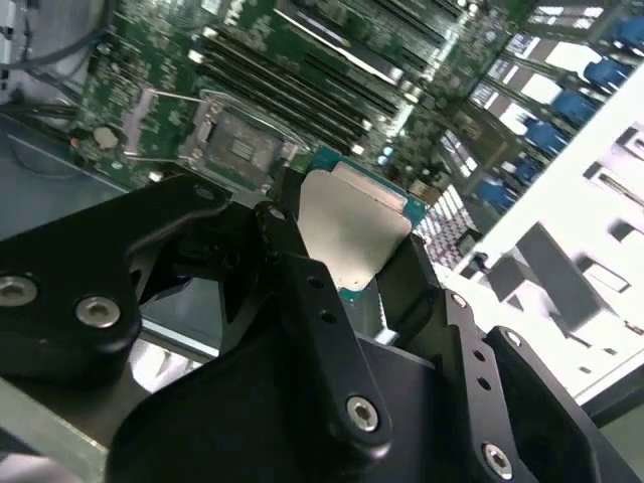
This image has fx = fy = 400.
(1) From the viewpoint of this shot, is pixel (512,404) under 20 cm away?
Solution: yes
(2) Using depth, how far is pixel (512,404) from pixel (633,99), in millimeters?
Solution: The distance is about 165 mm.
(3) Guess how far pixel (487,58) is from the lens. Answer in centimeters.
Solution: 31.1 cm from the camera.
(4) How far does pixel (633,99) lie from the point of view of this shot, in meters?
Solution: It's 0.182 m away.
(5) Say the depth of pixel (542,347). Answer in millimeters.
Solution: Maybe 489 mm.
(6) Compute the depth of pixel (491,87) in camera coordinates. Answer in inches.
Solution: 11.8 in.
